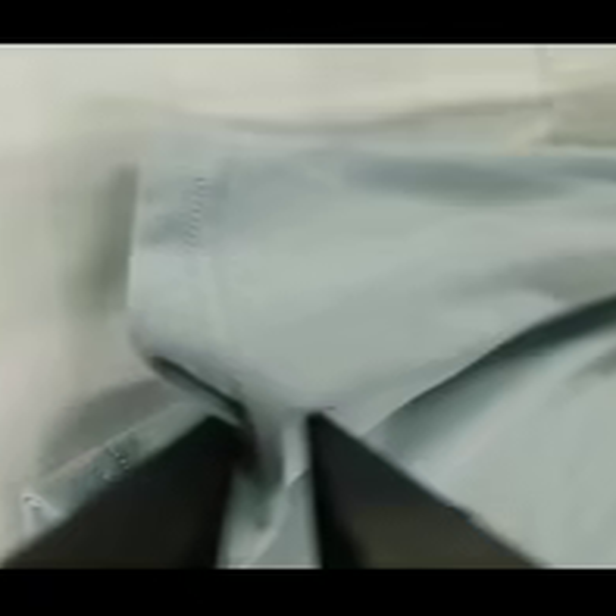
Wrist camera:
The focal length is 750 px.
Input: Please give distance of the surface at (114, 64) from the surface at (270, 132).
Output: ~2.0 inches
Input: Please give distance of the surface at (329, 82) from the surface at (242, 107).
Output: ~1.2 inches
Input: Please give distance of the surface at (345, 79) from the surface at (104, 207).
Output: ~3.4 inches
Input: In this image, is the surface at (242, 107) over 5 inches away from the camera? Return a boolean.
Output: True
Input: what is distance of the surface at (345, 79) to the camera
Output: ~9.3 inches
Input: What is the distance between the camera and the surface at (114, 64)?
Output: ~8.5 inches
